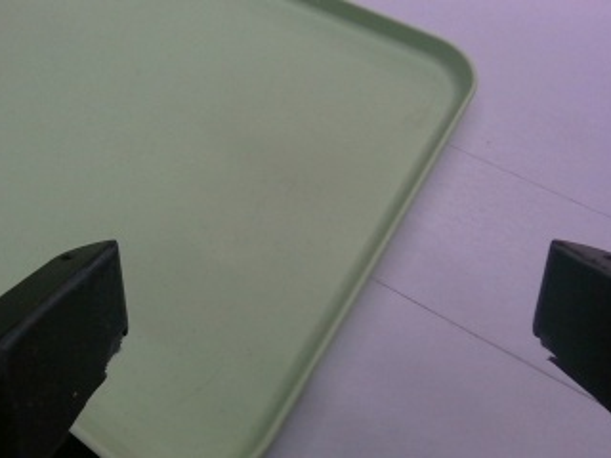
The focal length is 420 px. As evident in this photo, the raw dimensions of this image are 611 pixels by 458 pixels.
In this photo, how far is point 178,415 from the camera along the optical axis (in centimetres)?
16.3

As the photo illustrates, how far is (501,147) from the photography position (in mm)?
238

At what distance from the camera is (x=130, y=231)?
199 millimetres

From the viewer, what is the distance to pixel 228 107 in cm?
24.0

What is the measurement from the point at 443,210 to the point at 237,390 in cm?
13.5

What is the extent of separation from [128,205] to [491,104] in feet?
0.702

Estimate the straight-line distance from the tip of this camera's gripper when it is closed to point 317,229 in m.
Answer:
0.095

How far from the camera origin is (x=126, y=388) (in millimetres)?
166

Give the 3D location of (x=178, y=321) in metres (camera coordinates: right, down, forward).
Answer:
(-0.056, 0.041, 0.181)

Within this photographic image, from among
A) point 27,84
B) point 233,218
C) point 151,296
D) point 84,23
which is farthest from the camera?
point 84,23

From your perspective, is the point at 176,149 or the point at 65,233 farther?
the point at 176,149

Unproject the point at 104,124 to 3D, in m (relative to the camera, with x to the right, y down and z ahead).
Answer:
(-0.114, -0.059, 0.229)

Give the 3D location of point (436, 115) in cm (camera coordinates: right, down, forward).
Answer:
(7.7, -6.7, 24.8)

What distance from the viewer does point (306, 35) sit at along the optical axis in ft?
0.897

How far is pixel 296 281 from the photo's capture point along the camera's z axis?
0.194 meters

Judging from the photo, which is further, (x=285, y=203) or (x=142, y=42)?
(x=142, y=42)

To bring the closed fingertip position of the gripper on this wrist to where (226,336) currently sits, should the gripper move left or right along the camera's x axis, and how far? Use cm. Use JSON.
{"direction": "left", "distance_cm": 3.9}

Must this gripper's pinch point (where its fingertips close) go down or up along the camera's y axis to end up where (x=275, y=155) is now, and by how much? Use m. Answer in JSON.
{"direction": "up", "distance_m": 0.049}

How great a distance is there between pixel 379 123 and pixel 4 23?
254 millimetres

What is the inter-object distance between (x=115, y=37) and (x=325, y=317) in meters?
0.227

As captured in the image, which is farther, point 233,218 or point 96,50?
point 96,50

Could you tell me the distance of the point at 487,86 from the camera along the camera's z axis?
0.255 meters

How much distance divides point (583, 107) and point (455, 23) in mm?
95

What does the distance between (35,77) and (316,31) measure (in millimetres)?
178

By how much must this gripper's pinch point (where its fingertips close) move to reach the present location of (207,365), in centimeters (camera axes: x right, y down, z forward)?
(-4.6, 4.9, 6.0)

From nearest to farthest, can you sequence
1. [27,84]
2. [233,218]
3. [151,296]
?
[151,296], [233,218], [27,84]

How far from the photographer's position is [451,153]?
0.235m
